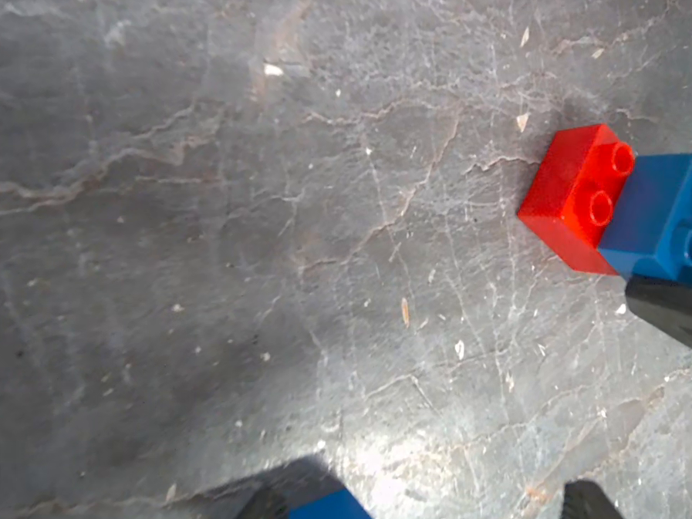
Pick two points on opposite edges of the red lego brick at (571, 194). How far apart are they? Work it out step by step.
Actual size ~ 2.4 cm
Edge pixels: (531, 187), (614, 202)
Size in pixels = sqrt((614 - 531)**2 + (202 - 187)**2) = 84 px
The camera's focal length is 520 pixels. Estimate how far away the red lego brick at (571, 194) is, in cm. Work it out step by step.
Depth = focal length * actual size / size in pixels = 520 * 2.4 / 84 = 14.9 cm
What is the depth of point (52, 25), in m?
0.098
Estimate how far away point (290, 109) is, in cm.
12.2
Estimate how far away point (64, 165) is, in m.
0.100
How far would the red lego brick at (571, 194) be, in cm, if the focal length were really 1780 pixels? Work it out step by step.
Depth = focal length * actual size / size in pixels = 1780 * 2.4 / 84 = 50.9 cm
